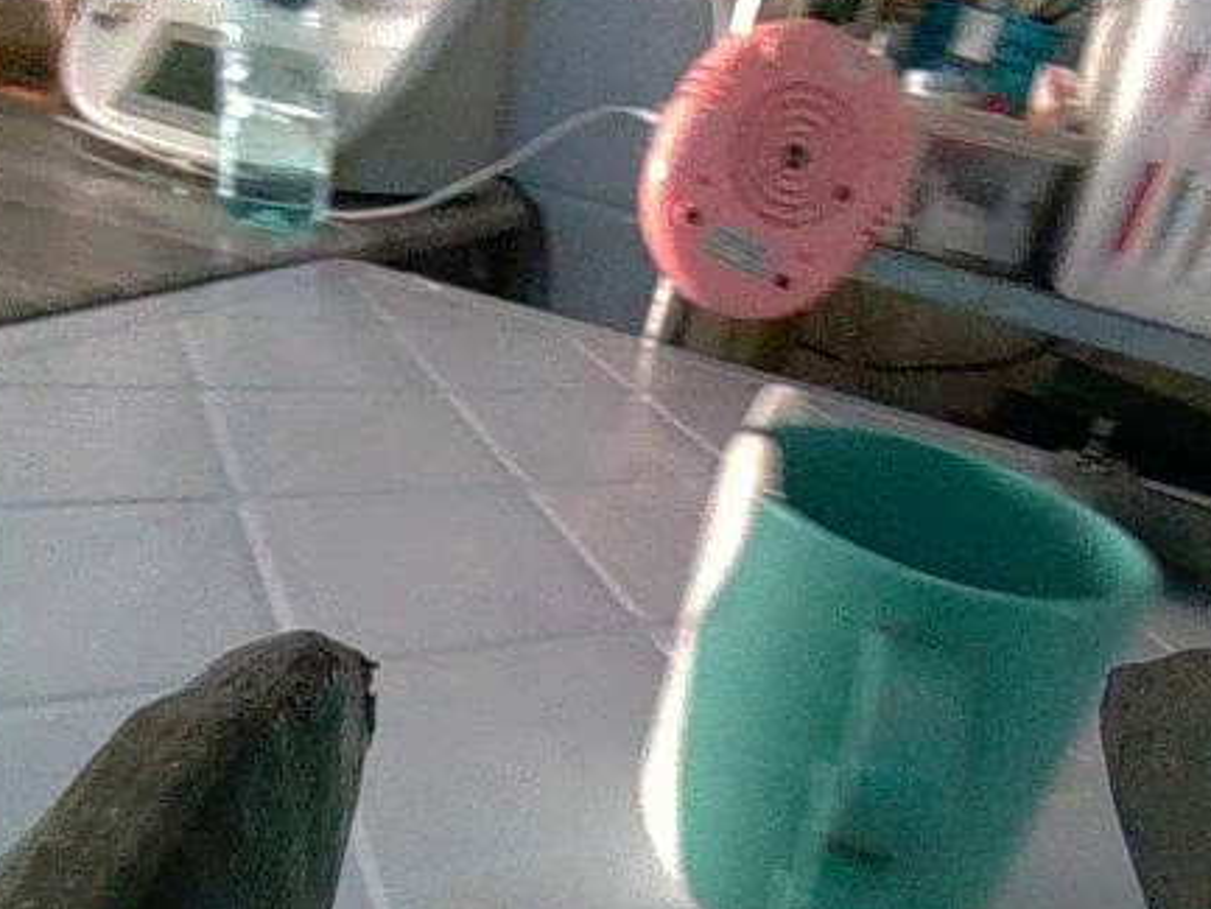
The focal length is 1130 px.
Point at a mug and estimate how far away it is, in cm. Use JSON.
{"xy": [904, 616], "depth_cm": 17.6}
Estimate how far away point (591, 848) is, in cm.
24.2
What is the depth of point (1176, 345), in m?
0.605
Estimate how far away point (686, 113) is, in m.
0.574
